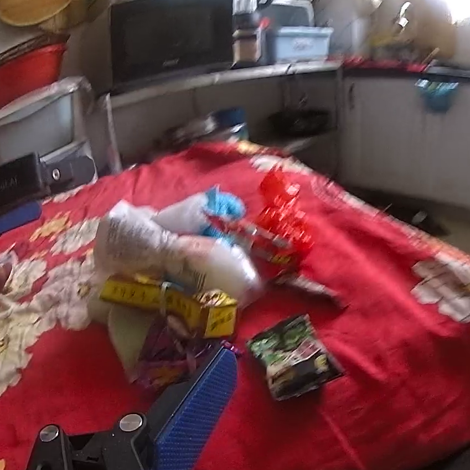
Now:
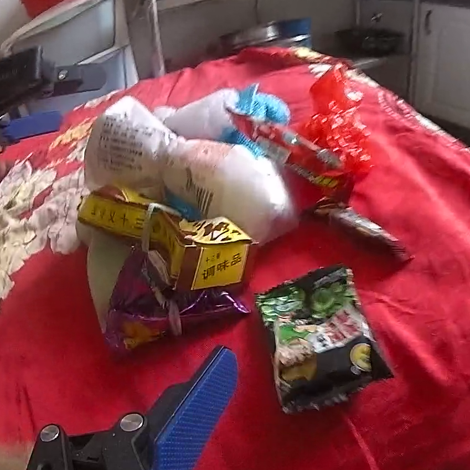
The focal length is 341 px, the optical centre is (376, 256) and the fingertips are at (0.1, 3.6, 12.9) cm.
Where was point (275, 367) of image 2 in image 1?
[268, 379]
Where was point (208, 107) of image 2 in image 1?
[188, 210]
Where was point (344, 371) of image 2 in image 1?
[312, 373]
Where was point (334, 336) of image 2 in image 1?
[303, 354]
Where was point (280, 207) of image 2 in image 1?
[252, 281]
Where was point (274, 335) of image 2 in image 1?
[263, 361]
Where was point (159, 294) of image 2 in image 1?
[178, 345]
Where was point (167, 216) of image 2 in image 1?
[178, 290]
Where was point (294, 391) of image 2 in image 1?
[282, 389]
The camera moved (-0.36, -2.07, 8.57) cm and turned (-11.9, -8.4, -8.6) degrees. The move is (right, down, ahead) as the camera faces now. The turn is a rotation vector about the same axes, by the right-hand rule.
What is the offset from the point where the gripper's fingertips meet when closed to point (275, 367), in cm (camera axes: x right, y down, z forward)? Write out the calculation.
Same point in image 1: (268, 379)
Lens distortion: noticeable, but triangulation still works here
Without the rotation = (268, 379) rotated by (11.9, 8.4, 8.6) degrees = (314, 288)
Parallax in y = 288 - 367 = -79 px
Pixels from centre = 288 - 256 = 32 px
Depth = (focal length * move down - pixels from centre * move ahead) / parallax = (341 * (-2.07) - 32 * 8.57) / (-79) = (-705.87 - 274.24) / (-79) = -980.11 / (-79) = 12.4 cm
Right of the camera ≈ -3.9 cm
Down from the camera ≈ 4.4 cm
Offset = (right, down, depth) - fingertips = (-3.9, 4.4, 12.4) - (0.1, 3.6, 12.9) = (-4.0, 0.8, -0.5) cm
Between the fingers? maybe
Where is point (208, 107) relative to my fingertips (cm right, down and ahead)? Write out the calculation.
Same point in image 1: (188, 210)
Lens distortion: noticeable, but triangulation still works here
Without the rotation = (188, 210) rotated by (11.9, 8.4, 8.6) degrees = (254, 116)
Parallax in x = 254 - 208 = 46 px
Pixels from centre = 254 - 376 = -122 px
Depth = (focal length * move right - pixels from centre * move ahead) / parallax = (341 * (-0.36) - (-122) * 8.57) / 46 = (-122.76 - (-1045.54)) / 46 = 922.78 / 46 = 20.1 cm
Right of the camera ≈ -11.7 cm
Down from the camera ≈ -10.4 cm
Offset = (right, down, depth) - fingertips = (-11.7, -10.4, 20.1) - (0.1, 3.6, 12.9) = (-11.8, -14.0, 7.2) cm
Between the fingers? no
